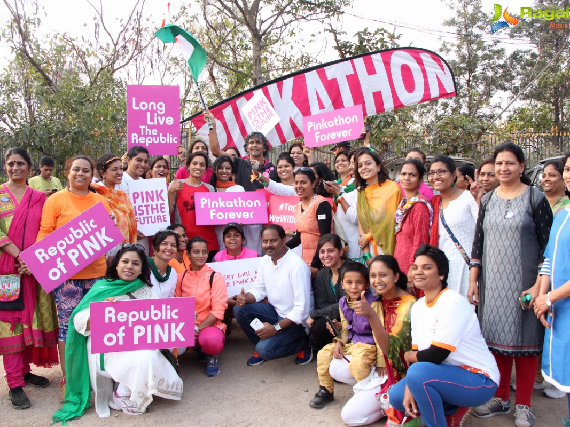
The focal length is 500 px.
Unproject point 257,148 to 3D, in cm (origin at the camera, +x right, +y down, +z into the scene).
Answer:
(-32, -76, 585)

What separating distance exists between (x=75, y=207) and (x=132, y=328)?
1.18m

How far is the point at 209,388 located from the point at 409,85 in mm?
4792

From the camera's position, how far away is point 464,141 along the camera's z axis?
1116 cm

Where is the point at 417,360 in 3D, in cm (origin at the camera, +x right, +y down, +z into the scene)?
(83, 92, 312)

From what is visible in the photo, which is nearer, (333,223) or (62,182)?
(333,223)

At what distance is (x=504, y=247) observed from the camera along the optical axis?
334 cm

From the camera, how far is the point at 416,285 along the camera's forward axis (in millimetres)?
3184

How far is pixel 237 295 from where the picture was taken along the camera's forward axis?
499cm

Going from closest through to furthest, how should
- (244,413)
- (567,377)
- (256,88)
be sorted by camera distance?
(567,377) → (244,413) → (256,88)

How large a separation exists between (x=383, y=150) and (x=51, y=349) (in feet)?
28.8

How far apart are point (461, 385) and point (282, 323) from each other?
1.94 m

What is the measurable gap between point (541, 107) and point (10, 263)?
1779 cm

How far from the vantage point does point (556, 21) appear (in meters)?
23.4

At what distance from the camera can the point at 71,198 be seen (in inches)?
169

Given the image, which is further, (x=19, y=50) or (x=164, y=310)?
(x=19, y=50)

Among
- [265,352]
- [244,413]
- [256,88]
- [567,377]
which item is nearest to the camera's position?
[567,377]

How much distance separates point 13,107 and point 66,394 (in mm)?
9106

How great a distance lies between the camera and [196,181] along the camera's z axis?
5.54 meters

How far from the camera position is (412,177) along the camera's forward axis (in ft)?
13.0

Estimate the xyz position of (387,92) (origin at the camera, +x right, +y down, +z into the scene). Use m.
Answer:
(1.42, -1.68, 6.92)

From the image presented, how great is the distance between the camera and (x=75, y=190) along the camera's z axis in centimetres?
432

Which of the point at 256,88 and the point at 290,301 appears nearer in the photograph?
the point at 290,301
